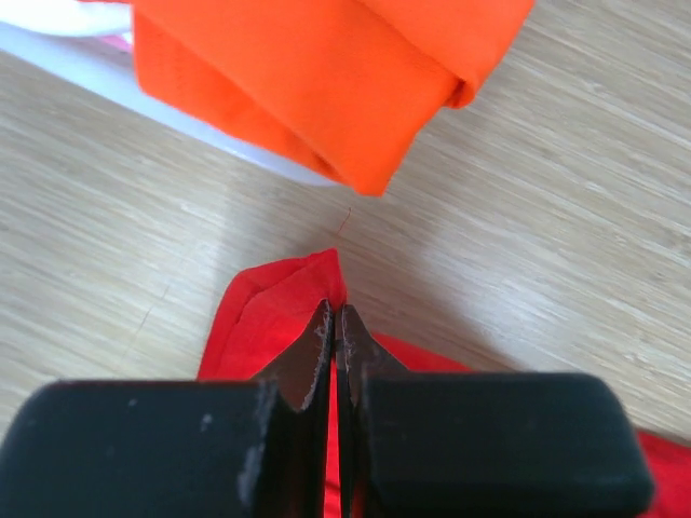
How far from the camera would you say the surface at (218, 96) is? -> 15.8 cm.
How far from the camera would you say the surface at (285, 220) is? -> 29.0 cm.
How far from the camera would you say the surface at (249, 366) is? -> 30.4 cm.
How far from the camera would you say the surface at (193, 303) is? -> 31.0 cm.
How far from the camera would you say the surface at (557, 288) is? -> 28.4 cm.
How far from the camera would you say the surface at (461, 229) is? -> 28.1 cm.
